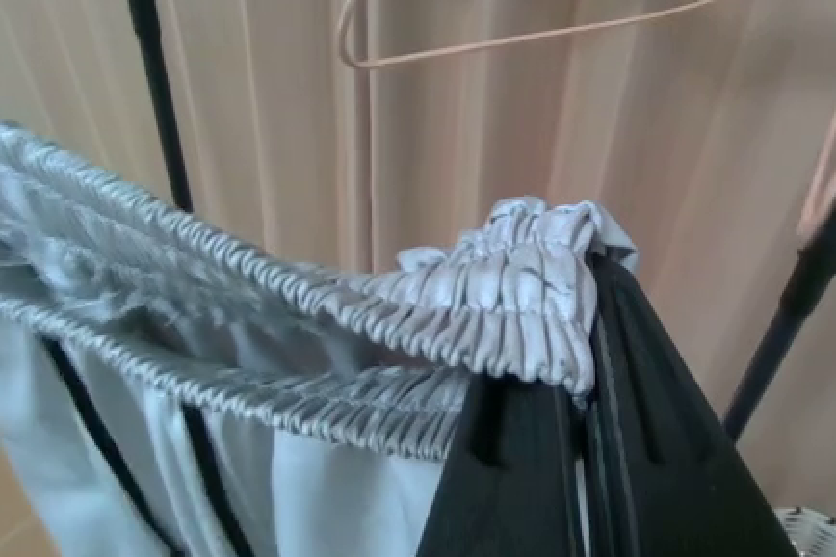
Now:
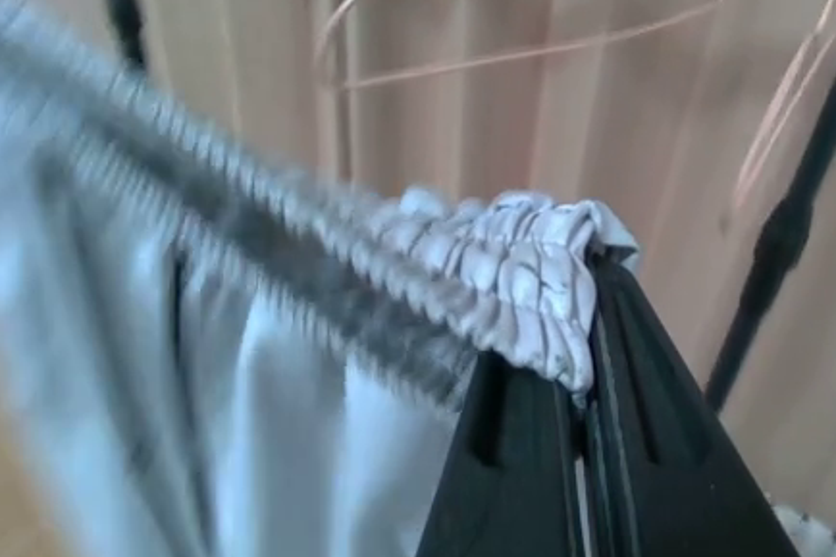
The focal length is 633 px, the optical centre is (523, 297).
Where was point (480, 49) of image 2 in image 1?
[506, 27]
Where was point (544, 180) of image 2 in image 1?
[570, 165]
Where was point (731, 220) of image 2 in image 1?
[765, 212]
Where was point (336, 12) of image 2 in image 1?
out of view
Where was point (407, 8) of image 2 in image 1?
out of view
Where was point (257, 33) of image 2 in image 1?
[274, 7]
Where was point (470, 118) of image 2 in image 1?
[495, 100]
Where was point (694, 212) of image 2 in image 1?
[727, 203]
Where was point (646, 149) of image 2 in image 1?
[679, 135]
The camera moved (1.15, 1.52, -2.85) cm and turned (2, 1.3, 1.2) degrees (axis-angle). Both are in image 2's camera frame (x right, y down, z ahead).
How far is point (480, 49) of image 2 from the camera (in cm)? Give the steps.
Same point in image 1: (506, 27)
Lens distortion: small
Corrected for the turn = (506, 27) rotated by (-2, -1.3, -1.2) degrees = (487, 53)
Disparity in x = 487 - 480 = 7 px, too small to triangulate
Estimated depth ≈ 77.6 cm
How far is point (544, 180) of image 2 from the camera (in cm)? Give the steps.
Same point in image 1: (570, 165)
Lens distortion: small
Corrected for the turn = (570, 165) rotated by (-2, -1.3, -1.2) degrees = (553, 187)
Disparity in x = 553 - 544 = 9 px, too small to triangulate
Estimated depth ≈ 87.8 cm
